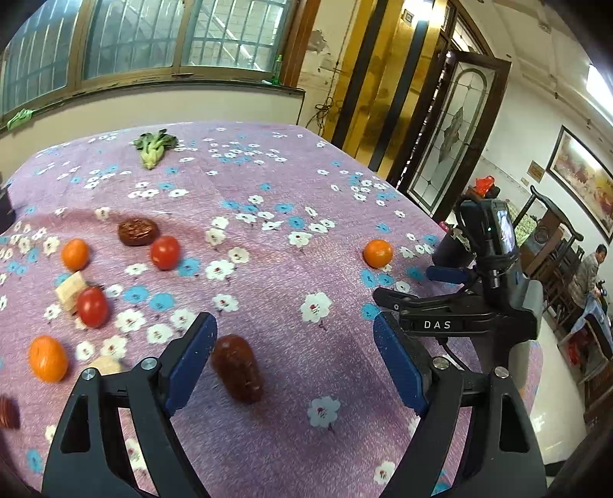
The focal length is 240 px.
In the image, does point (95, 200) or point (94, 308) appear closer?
point (94, 308)

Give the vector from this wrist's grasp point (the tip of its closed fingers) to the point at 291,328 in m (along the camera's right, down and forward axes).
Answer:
(-0.002, 0.026, 0.049)

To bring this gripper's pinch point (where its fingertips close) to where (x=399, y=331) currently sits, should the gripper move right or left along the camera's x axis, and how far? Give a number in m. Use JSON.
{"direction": "right", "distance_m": 0.045}

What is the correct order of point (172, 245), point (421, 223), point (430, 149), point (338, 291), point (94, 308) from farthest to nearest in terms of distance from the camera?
point (430, 149) → point (421, 223) → point (338, 291) → point (172, 245) → point (94, 308)

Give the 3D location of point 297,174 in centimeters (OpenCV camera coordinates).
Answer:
(0.6, -13.9, 41.3)

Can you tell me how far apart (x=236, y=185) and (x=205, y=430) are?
0.31 m

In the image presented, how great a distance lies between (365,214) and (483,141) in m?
1.98

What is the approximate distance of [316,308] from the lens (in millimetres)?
179

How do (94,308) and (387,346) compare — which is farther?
(94,308)

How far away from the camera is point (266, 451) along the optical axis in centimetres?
10.7

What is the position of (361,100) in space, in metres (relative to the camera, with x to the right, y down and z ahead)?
(0.410, -0.922, 1.196)

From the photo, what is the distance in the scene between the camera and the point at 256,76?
3.625ft

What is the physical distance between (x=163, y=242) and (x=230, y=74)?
133.4 cm

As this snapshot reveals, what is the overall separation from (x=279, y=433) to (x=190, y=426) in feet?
0.19

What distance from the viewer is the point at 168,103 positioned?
0.91m

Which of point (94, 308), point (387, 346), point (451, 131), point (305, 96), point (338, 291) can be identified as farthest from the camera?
point (451, 131)

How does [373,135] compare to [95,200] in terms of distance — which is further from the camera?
[373,135]

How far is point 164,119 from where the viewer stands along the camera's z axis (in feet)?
3.15

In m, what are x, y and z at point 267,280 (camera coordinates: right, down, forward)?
(-0.023, 0.025, 0.203)

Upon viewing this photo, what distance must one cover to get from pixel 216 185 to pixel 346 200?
0.21 metres

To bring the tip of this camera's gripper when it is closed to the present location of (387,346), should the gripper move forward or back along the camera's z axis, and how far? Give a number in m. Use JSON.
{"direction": "back", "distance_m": 0.038}

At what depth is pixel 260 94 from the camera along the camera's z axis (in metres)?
1.12

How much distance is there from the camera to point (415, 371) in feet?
0.22

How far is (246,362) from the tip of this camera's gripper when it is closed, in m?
0.04

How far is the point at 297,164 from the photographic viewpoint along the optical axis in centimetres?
44.6

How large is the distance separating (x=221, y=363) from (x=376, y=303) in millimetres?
159

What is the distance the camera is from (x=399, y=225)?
362 mm
